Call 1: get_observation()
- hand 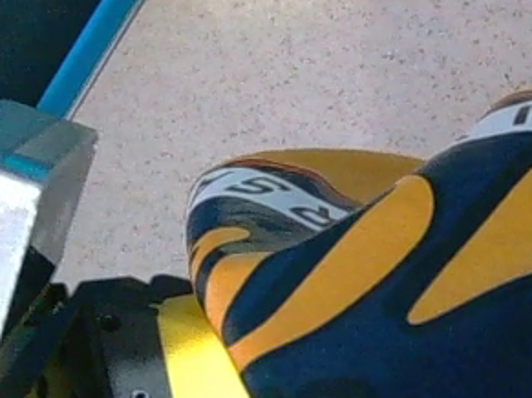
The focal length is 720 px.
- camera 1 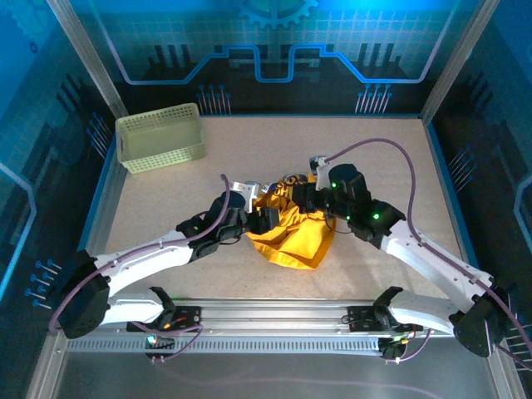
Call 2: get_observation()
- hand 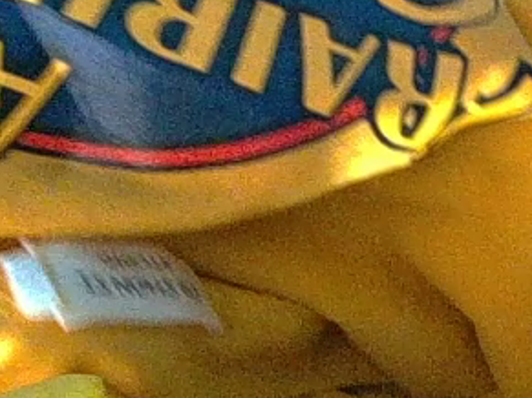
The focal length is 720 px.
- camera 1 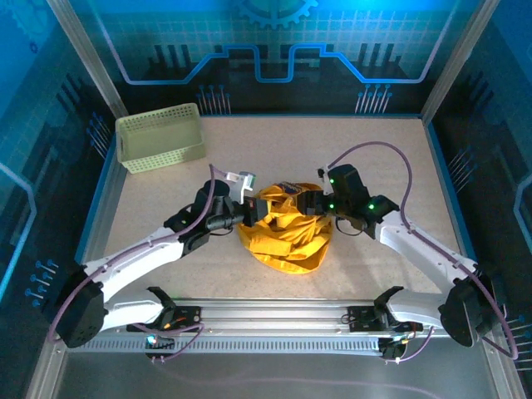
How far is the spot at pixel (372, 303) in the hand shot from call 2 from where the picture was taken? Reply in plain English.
The spot at pixel (372, 303) in the hand shot from call 2 sits about 170 mm away.
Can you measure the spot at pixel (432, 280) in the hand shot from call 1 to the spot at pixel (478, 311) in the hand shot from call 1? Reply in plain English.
About 6 mm.
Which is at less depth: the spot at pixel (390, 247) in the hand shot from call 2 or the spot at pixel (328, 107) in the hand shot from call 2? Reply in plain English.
Should be the spot at pixel (328, 107) in the hand shot from call 2.
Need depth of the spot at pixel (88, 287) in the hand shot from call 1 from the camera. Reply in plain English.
I'd estimate 218 mm.
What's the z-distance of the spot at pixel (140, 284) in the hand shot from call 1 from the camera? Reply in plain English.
Its depth is about 219 mm.
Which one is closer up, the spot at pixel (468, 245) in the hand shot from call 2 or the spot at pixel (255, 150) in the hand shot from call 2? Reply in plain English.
The spot at pixel (255, 150) in the hand shot from call 2 is nearer the lens.
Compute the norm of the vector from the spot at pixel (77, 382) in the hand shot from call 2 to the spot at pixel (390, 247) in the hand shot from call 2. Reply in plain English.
About 94 mm apart.
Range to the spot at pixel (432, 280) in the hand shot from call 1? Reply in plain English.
Somewhere near 79 mm.
